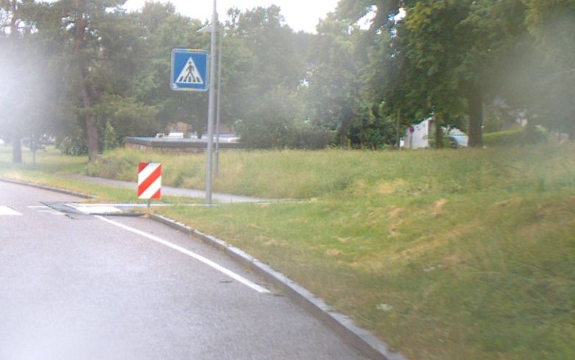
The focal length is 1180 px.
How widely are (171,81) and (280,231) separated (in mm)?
6292

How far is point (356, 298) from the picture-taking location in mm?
10874

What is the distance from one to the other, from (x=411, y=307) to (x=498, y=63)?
3111cm

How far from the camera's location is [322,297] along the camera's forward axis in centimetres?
1118

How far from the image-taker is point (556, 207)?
15.8 meters

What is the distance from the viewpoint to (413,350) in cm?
828

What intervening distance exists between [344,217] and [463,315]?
1157 centimetres

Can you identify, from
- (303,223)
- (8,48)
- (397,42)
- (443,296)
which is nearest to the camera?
(443,296)

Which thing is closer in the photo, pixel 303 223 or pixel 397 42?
pixel 303 223

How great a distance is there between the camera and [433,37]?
4905cm

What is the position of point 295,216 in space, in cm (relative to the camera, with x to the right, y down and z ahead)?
(16, 67, 2307)

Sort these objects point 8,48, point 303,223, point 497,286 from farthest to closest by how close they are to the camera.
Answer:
1. point 8,48
2. point 303,223
3. point 497,286

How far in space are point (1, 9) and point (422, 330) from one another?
230 feet

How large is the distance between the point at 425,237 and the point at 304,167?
62.0ft

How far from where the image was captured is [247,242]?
1681 centimetres

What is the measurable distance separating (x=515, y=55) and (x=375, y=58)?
1015 cm

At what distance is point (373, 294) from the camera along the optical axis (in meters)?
10.9

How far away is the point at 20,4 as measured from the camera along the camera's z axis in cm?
7778

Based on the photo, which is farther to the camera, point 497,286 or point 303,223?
point 303,223

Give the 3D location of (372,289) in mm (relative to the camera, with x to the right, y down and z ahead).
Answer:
(791, 983, 11306)

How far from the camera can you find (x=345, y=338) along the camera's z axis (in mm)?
9464

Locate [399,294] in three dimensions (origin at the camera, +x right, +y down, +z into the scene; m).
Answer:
(1.02, 0.99, 11.02)

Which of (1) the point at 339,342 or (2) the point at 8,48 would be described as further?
(2) the point at 8,48
